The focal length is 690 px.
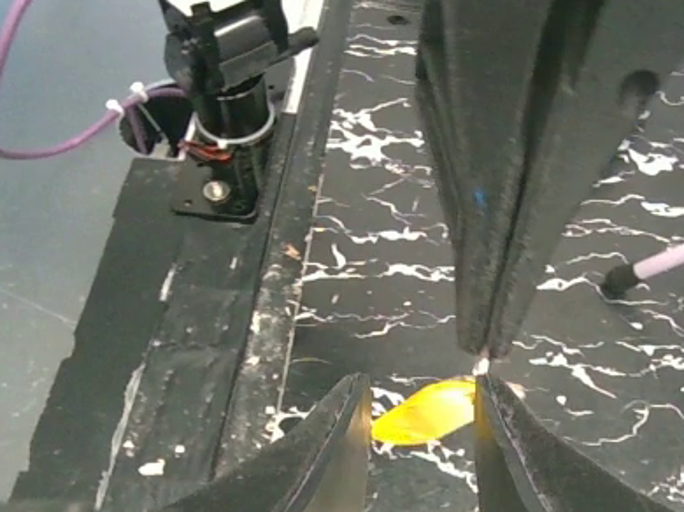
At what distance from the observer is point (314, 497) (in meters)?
0.08

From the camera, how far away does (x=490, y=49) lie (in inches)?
5.06

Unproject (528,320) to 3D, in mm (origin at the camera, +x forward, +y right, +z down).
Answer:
(506, 141, 48)

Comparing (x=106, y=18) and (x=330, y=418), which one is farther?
(x=106, y=18)

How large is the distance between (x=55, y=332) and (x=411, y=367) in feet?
0.84

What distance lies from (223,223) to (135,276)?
0.258 feet

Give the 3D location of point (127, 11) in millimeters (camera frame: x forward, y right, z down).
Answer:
(723, -209, -240)

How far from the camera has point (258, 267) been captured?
1.795 feet

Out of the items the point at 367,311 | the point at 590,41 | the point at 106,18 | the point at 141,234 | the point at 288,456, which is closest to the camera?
the point at 288,456

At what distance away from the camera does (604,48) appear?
0.12 meters

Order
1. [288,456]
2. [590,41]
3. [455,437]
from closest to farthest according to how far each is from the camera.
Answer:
[288,456], [590,41], [455,437]

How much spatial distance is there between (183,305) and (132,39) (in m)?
0.31

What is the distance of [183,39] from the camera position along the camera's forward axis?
0.50 m

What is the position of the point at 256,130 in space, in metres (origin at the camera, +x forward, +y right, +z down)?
(0.593, -0.069, -0.103)

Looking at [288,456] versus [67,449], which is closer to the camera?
[288,456]

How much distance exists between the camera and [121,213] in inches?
22.59

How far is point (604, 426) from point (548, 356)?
0.209 feet

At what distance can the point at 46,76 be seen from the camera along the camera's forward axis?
2.199ft

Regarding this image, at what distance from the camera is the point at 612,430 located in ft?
1.49

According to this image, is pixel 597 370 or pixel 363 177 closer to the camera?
pixel 597 370

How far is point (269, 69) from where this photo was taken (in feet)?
2.16

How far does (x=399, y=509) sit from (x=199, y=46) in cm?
33.8

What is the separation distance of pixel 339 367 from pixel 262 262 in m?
0.12
